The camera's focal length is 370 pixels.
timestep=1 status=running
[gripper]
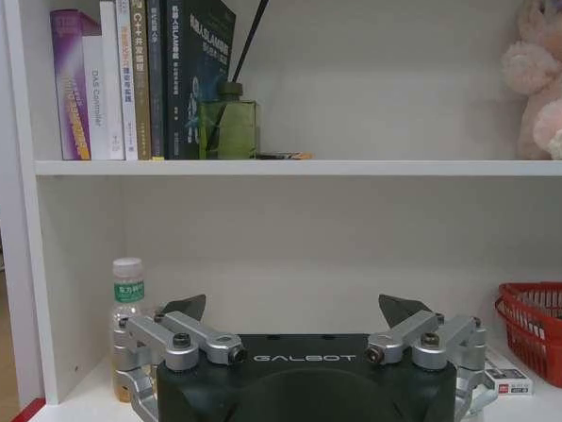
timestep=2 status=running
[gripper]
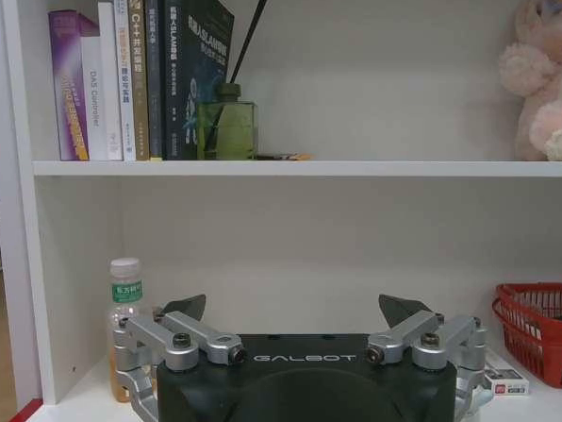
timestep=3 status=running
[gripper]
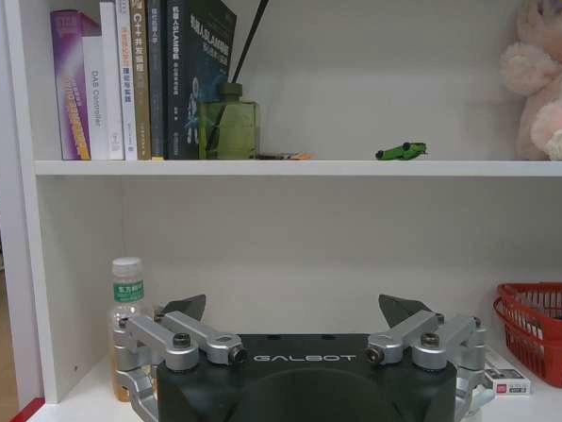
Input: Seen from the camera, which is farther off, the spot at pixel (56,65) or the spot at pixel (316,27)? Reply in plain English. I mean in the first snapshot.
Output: Comparing the spot at pixel (56,65) with the spot at pixel (316,27), the object at greater depth is the spot at pixel (316,27).
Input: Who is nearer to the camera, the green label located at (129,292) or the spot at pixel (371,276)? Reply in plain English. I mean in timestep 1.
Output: Comparing the green label located at (129,292) and the spot at pixel (371,276), the smaller distance from the camera belongs to the green label located at (129,292).
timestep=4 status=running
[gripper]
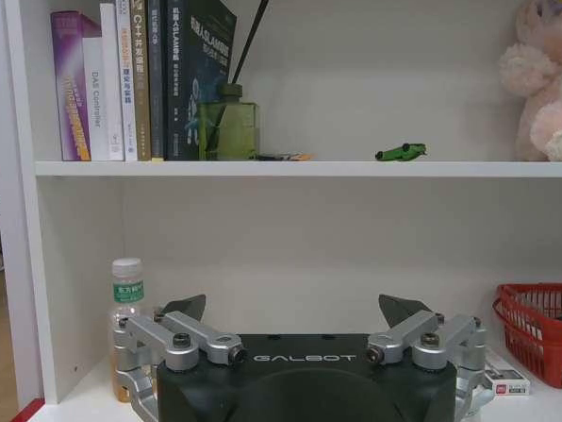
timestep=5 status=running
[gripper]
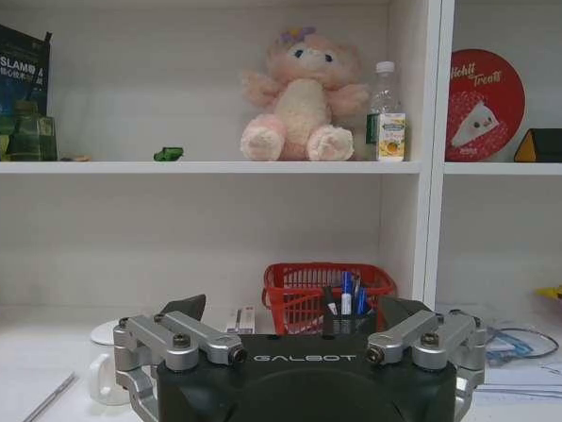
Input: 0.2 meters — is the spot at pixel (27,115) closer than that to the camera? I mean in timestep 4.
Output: no
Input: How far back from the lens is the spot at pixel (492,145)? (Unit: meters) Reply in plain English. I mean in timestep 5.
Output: The camera is separated from the spot at pixel (492,145) by 0.752 meters.
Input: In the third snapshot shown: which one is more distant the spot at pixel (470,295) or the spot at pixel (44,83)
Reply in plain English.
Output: Comparing the spot at pixel (470,295) with the spot at pixel (44,83), the object at greater depth is the spot at pixel (470,295).
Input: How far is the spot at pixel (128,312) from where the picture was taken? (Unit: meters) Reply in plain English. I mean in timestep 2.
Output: The distance between the camera and the spot at pixel (128,312) comes out to 0.525 meters.
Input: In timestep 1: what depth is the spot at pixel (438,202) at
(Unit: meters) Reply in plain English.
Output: Measured from the camera, the spot at pixel (438,202) is 0.706 meters away.
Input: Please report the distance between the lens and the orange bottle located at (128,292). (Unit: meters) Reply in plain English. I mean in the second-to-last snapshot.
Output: The camera is separated from the orange bottle located at (128,292) by 0.525 meters.
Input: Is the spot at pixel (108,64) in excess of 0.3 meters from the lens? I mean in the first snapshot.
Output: yes
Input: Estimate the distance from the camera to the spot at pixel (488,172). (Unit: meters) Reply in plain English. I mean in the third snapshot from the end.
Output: The depth of the spot at pixel (488,172) is 0.456 meters.
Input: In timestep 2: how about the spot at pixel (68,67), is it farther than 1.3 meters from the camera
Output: no
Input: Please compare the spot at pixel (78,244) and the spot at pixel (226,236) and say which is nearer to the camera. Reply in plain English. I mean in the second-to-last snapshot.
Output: Between the spot at pixel (226,236) and the spot at pixel (78,244), the nearer to the camera turns out to be the spot at pixel (78,244).
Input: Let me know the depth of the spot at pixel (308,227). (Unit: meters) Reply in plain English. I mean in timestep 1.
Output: Relative to the camera, the spot at pixel (308,227) sits at a depth of 0.720 meters.
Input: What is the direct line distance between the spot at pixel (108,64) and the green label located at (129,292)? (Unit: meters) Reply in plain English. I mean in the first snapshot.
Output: distance from the spot at pixel (108,64) to the green label located at (129,292) is roughly 0.320 meters
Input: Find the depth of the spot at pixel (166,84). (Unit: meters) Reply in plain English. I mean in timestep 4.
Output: The camera depth at the spot at pixel (166,84) is 0.513 meters.
